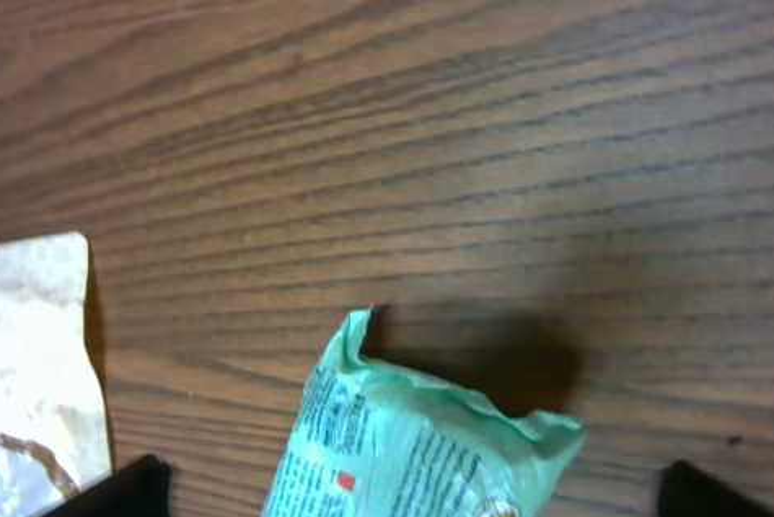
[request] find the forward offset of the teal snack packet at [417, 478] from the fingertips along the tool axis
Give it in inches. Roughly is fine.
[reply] Around 1 in.
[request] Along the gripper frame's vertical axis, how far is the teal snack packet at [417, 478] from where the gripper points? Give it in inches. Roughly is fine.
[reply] 1 in down.
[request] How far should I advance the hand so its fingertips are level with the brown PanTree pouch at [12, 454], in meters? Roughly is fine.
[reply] Around 0.08 m.
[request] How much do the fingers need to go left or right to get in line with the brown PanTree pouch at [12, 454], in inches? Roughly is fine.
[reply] 6 in left.
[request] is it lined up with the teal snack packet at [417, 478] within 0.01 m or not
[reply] No.
